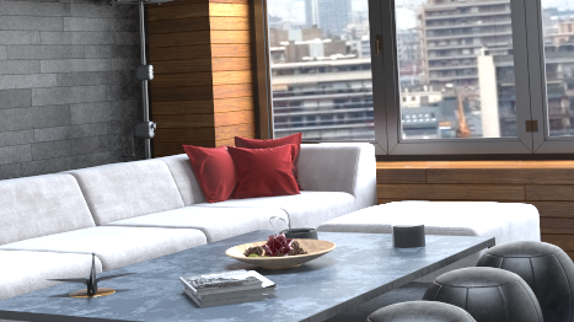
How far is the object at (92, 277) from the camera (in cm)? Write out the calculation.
Endpoints: (72, 291), (116, 291)
Actual size ≈ 14.3 cm
Size in pixels = 116 − 72 = 44 px
Focal length ≈ 1090 px
Depth = focal length × actual size / size in pixels = 1090 × 14.3 / 44 = 354.2 cm
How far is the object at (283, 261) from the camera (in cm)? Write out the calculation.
Endpoints: (226, 254), (335, 247)
Actual size ≈ 39.3 cm
Size in pixels = √((335 − 226)² + (254 − 247)²) = 109 px
Depth = focal length × actual size / size in pixels = 1090 × 39.3 / 109 = 393.0 cm
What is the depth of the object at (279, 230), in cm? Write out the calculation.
Endpoints: (282, 216), (277, 256)
Actual size ≈ 14.2 cm
Size in pixels = √((282 − 277)² + (256 − 216)²) = 40 px
Depth = focal length × actual size / size in pixels = 1090 × 14.2 / 40 = 386.9 cm
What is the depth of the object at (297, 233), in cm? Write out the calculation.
Endpoints: (281, 232), (318, 232)
Actual size ≈ 15.1 cm
Size in pixels = 318 − 281 = 37 px
Depth = focal length × actual size / size in pixels = 1090 × 15.1 / 37 = 444.8 cm
